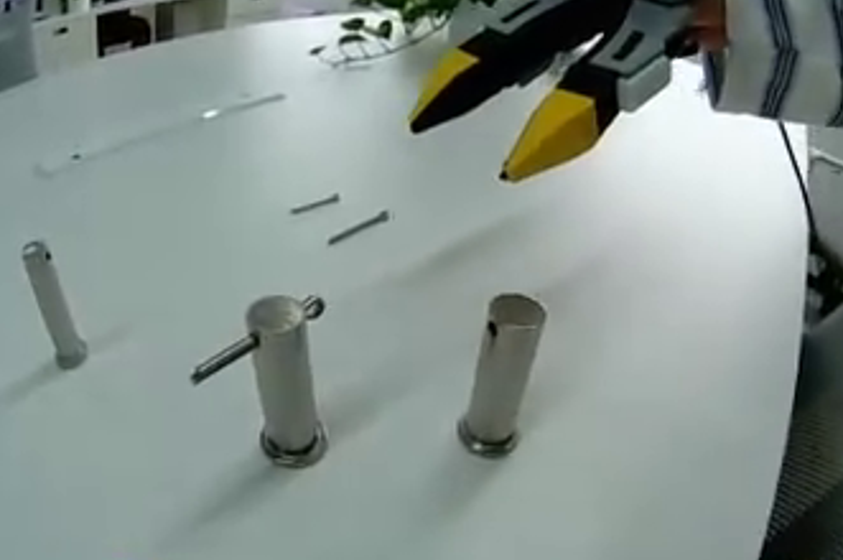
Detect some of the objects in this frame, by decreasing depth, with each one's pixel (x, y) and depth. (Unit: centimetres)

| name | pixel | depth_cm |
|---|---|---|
| metal cylinder | [70, 350] | 20.6 |
| metal cylinder | [294, 434] | 18.7 |
| metal cylinder | [515, 324] | 17.4 |

